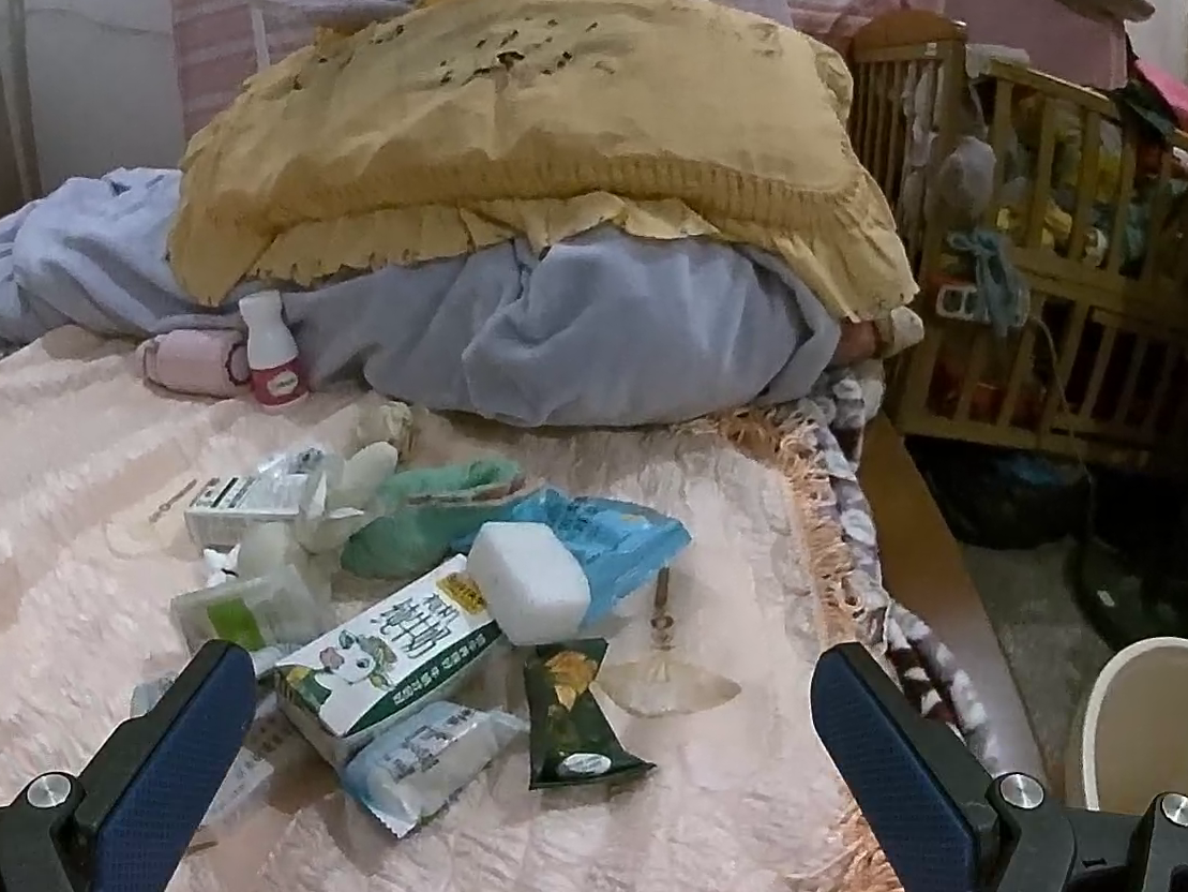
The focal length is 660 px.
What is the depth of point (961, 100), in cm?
68.1
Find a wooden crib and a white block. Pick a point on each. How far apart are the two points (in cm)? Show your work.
Wooden crib: at (1054, 280), depth ~ 75.6 cm
White block: at (526, 580), depth ~ 29.3 cm
Gap in the image plane ~ 89.3 cm
Depth gap = 75.6 - 29.3 = 46.3 cm
Total distance = sqrt(gap in the image plane**2 + depth gap**2) = sqrt(89.3**2 + 46.3**2) = 100.6 cm
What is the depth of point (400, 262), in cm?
50.4
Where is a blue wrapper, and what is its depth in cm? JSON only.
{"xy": [604, 543], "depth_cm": 33.4}
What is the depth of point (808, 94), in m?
0.45
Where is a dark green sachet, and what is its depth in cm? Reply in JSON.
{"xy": [572, 714], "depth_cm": 26.4}
